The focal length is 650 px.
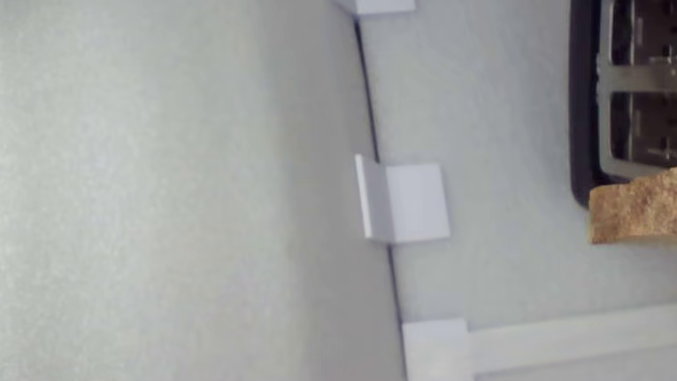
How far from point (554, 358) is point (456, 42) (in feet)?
1.102

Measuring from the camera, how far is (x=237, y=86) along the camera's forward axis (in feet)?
1.632

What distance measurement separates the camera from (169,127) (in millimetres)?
444

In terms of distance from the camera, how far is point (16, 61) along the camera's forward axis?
38.7 centimetres

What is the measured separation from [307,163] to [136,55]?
0.153 meters

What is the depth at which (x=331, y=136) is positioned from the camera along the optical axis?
0.570 metres

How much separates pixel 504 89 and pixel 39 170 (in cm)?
46.3

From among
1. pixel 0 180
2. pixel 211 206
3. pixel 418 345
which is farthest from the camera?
pixel 418 345

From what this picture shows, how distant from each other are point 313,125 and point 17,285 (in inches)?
10.60

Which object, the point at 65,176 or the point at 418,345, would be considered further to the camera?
the point at 418,345

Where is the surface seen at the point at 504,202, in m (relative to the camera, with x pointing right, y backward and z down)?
(0.166, -0.640, 0.012)

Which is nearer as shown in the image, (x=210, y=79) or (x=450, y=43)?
(x=210, y=79)

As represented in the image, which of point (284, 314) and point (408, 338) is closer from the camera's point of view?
point (284, 314)

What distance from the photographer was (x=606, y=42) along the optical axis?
0.535 m

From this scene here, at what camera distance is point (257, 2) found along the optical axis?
1.778ft

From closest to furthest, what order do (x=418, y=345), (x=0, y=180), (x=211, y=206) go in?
(x=0, y=180) → (x=211, y=206) → (x=418, y=345)

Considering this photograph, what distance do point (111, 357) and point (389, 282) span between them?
0.928 feet

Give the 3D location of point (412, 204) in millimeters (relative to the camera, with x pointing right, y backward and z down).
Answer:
(72, -625, 13)

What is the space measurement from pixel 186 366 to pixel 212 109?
0.180 m

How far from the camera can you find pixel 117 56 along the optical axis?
43.3 centimetres

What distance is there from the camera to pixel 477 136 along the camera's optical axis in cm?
65.7

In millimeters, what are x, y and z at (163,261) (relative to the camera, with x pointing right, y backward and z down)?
(-108, -410, 44)

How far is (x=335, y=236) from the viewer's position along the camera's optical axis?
0.535 m
